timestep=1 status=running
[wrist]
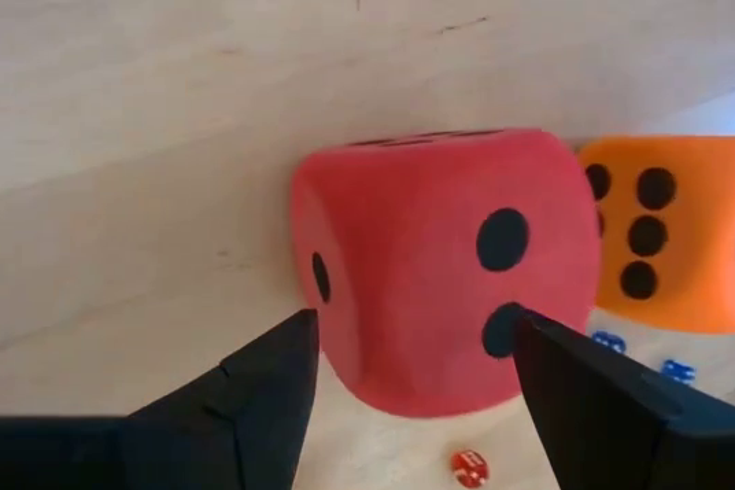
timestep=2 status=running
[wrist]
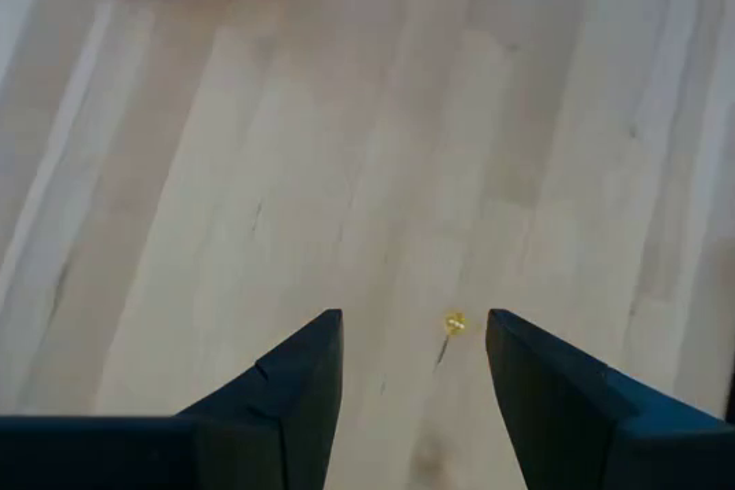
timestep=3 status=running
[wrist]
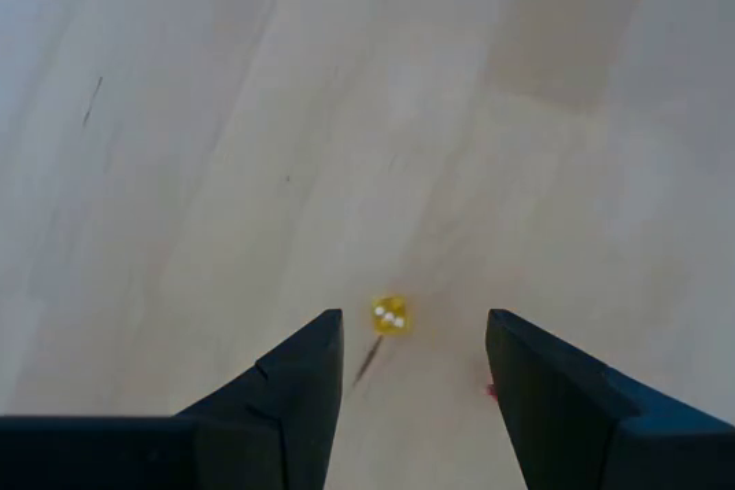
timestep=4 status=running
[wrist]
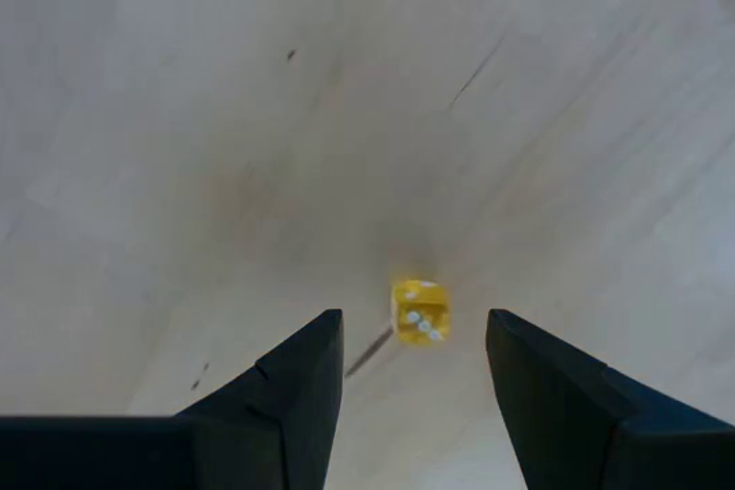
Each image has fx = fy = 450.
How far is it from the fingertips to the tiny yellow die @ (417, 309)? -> Around 21 mm to the tiny yellow die @ (417, 309).
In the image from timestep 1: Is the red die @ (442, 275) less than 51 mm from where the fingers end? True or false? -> true
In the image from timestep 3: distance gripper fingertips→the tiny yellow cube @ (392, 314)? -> roughly 100 mm
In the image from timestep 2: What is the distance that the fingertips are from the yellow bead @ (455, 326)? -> Roughly 266 mm.
